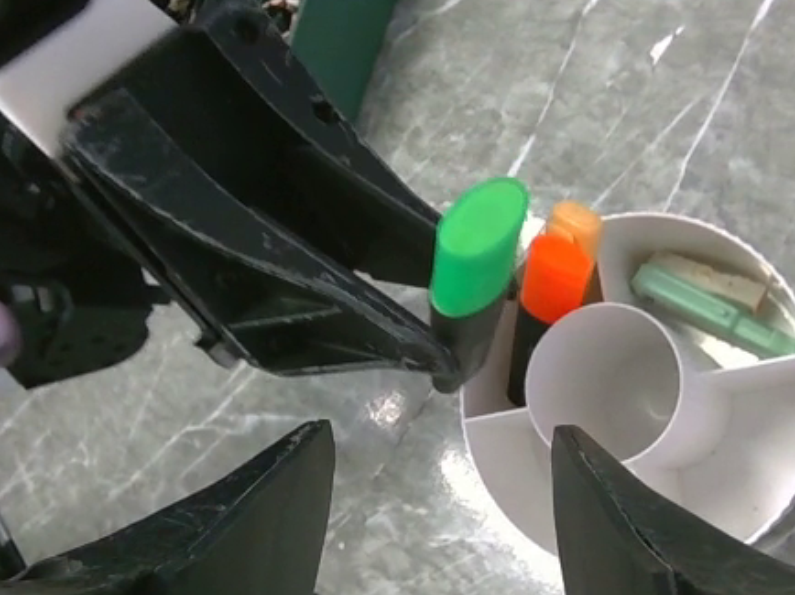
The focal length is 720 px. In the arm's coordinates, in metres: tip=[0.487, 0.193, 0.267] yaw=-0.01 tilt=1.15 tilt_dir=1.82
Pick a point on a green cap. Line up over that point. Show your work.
Green cap: pixel (477, 242)
Where the gripper would land: (686, 472)
Offset right in the image ≈ 0.001 m
Offset up in the image ≈ 0.047 m
Image right, in the arm's axes = (cos(yaw), sin(yaw)) = (cos(-0.01), sin(-0.01)) = (1.000, -0.010)
Image up, in the arm's axes = (-sin(yaw), cos(yaw)) = (0.010, 1.000)
Move = offset right · image right + offset up · image up = 0.001 · (1.000, -0.010) + 0.047 · (0.010, 1.000) = (0.001, 0.047) m
Goal = tip + move = (0.487, 0.193) + (0.001, 0.047) = (0.488, 0.240) m
Distance to move = √(0.001² + 0.047²) = 0.047 m
Lined up before the move (within 0.02 m)? 0.047 ≥ 0.02, so no
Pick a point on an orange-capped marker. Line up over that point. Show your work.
Orange-capped marker: pixel (557, 270)
Where the gripper would land: (686, 472)
Offset right in the image ≈ -0.026 m
Offset up in the image ≈ 0.076 m
Image right, in the arm's axes = (cos(yaw), sin(yaw)) = (cos(-0.01), sin(-0.01)) = (1.000, -0.010)
Image up, in the arm's axes = (-sin(yaw), cos(yaw)) = (0.010, 1.000)
Move = offset right · image right + offset up · image up = -0.026 · (1.000, -0.010) + 0.076 · (0.010, 1.000) = (-0.025, 0.076) m
Goal = tip + move = (0.487, 0.193) + (-0.025, 0.076) = (0.462, 0.269) m
Distance to move = √((-0.025)² + 0.076²) = 0.080 m
Lined up before the move (within 0.02 m)? 0.080 ≥ 0.02, so no
